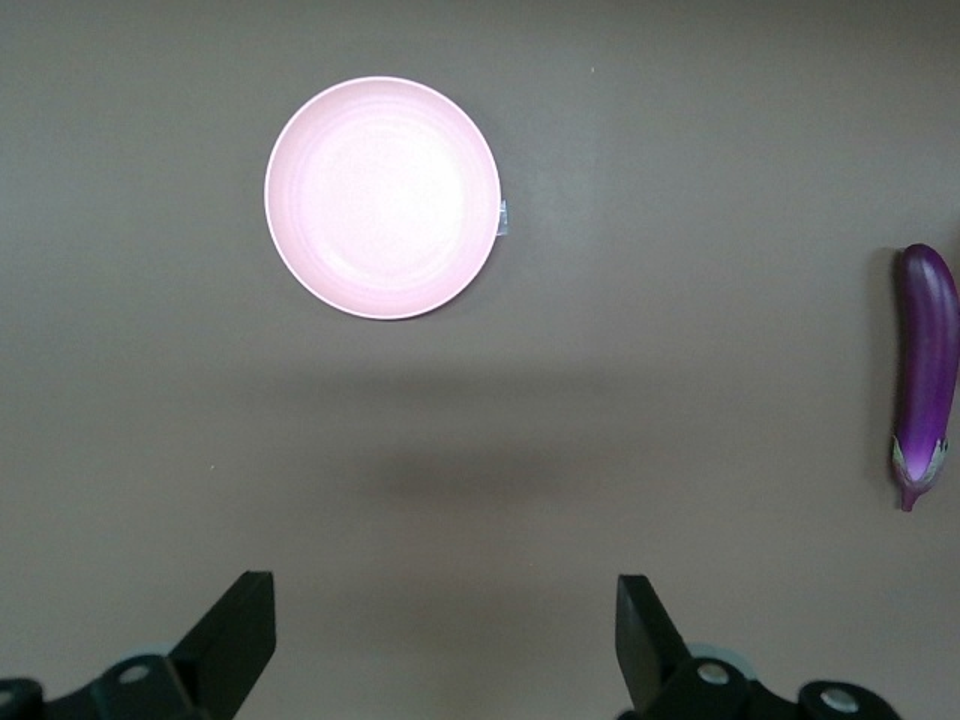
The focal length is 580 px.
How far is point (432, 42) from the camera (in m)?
0.491
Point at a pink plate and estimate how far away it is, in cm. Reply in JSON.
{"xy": [383, 197], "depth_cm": 50.4}
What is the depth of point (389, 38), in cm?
49.0
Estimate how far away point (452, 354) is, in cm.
53.2
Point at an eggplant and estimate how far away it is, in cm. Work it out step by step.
Location: (926, 362)
Edges: (923, 493), (928, 247)
Span in pixels = sqrt((928 - 923)^2 + (493 - 247)^2) = 246 px
Real span ≈ 22.4 cm
Distance from the camera = focal length * real span / span in pixels = 580 * 22.4 / 246 = 52.8 cm
